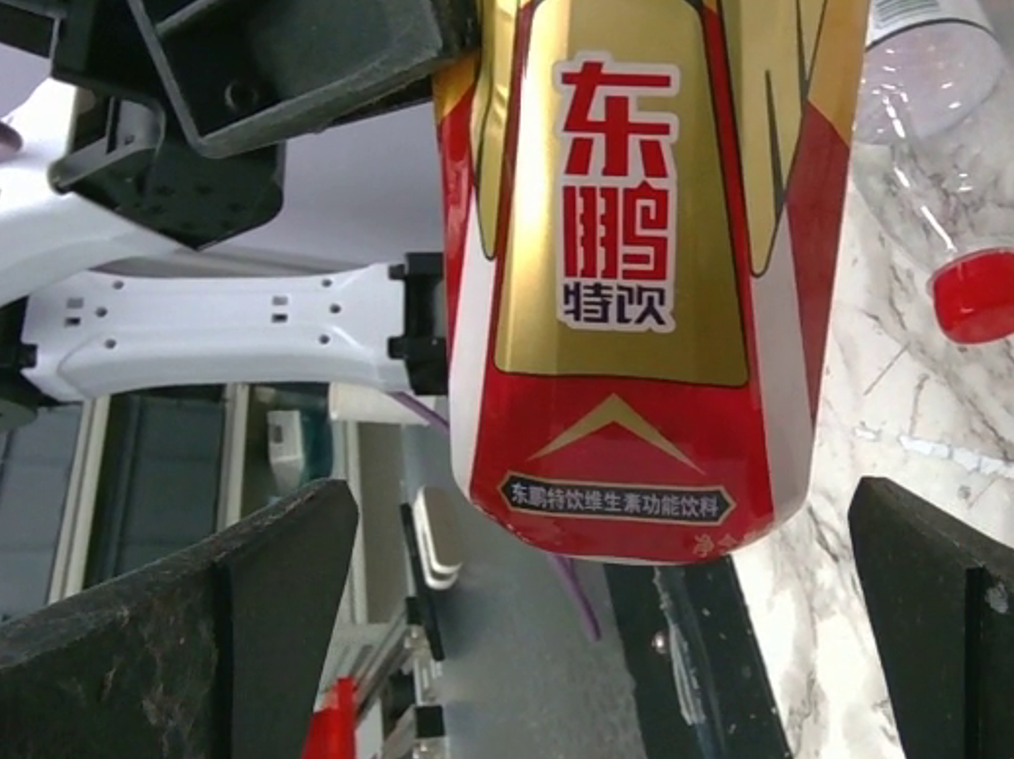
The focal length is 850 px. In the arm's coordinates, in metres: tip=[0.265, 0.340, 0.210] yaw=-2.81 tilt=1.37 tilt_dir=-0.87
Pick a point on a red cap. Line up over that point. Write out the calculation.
Red cap: at (985, 290)
Where the gripper would land: (597, 489)
Offset right in the image: about -0.029 m (measured parallel to the ground, though from here the point appears right of the landing spot)
Offset up in the image: about 0.078 m
Image right, in the arm's axes = (cos(yaw), sin(yaw)) = (cos(-2.81), sin(-2.81)) = (-0.946, -0.326)
Image up, in the arm's axes = (-sin(yaw), cos(yaw)) = (0.326, -0.946)
Move = offset right * image right + offset up * image up = -0.029 * (-0.946, -0.326) + 0.078 * (0.326, -0.946) = (0.053, -0.064) m
Target = tip + move = (0.265, 0.340) + (0.053, -0.064) = (0.318, 0.276) m
Length of the move = sqrt(0.053^2 + (-0.064)^2) = 0.083 m
Lined up before the move (within 0.02 m)? 0.083 >= 0.02, so no
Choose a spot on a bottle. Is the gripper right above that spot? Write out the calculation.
Bottle: at (932, 67)
Where the gripper would land: (597, 489)
Offset right in the image: about -0.042 m (measured parallel to the ground, though from here the point appears right of the landing spot)
Offset up in the image: about 0.169 m
Image right, in the arm's axes = (cos(yaw), sin(yaw)) = (cos(-2.81), sin(-2.81)) = (-0.946, -0.326)
Image up, in the arm's axes = (-sin(yaw), cos(yaw)) = (0.326, -0.946)
Move = offset right * image right + offset up * image up = -0.042 * (-0.946, -0.326) + 0.169 * (0.326, -0.946) = (0.095, -0.146) m
Target = tip + move = (0.265, 0.340) + (0.095, -0.146) = (0.360, 0.194) m
Length of the move = sqrt(0.095^2 + (-0.146)^2) = 0.174 m
Lined up (within 0.02 m)? 0.174 >= 0.02, so no
